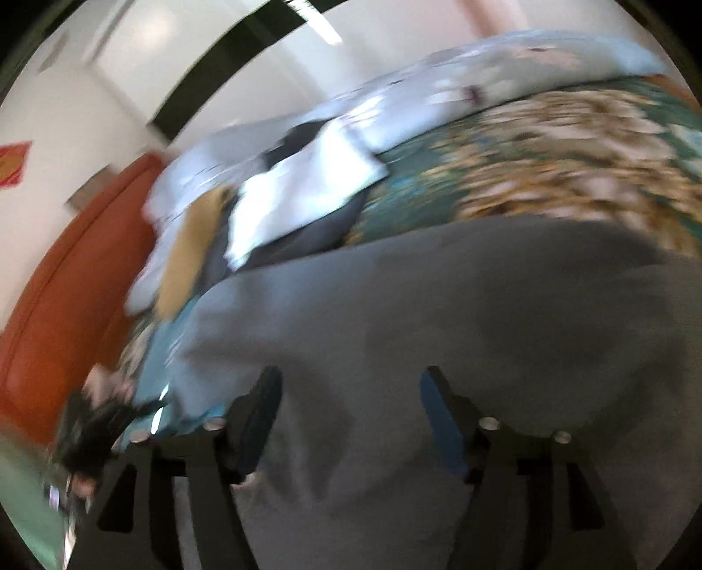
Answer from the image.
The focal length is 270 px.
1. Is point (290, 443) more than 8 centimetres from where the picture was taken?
Yes
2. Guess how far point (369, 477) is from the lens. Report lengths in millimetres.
120 millimetres
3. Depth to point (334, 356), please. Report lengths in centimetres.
17.4 centimetres
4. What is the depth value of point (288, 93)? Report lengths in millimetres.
1174 millimetres
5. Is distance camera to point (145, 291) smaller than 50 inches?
Yes
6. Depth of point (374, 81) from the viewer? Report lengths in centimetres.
79.6 centimetres
